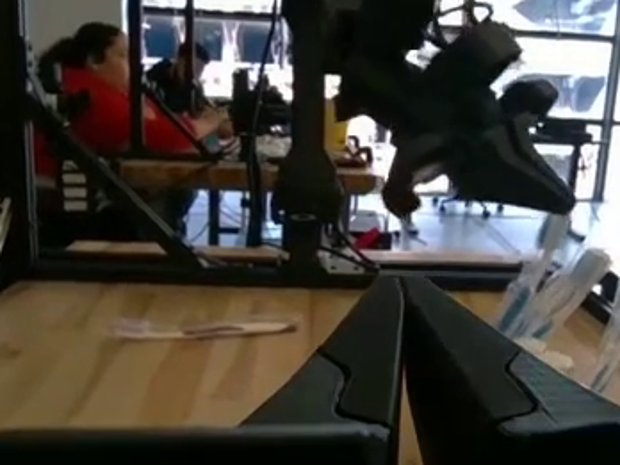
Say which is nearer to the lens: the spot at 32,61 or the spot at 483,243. the spot at 32,61
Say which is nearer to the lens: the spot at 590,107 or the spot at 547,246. the spot at 547,246
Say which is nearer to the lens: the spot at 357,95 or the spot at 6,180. the spot at 357,95
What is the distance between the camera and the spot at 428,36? about 42.3 cm
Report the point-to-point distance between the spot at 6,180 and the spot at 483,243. about 301.4 cm
